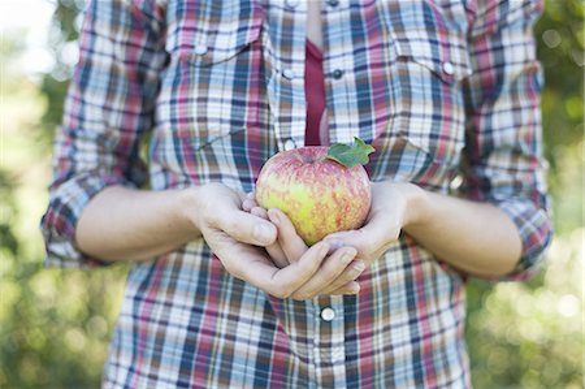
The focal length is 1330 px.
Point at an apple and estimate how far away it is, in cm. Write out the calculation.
Location: (319, 187)
Edges: (256, 190), (369, 186)
Apparent size = √((369 − 256)² + (190 − 186)²) = 113 px
Actual size ≈ 8.0 cm
Depth = focal length × actual size ÷ apparent size = 1330 × 8.0 ÷ 113 = 94.2 cm
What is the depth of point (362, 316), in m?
1.03
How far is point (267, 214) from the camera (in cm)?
92.4
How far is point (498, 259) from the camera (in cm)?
110.3
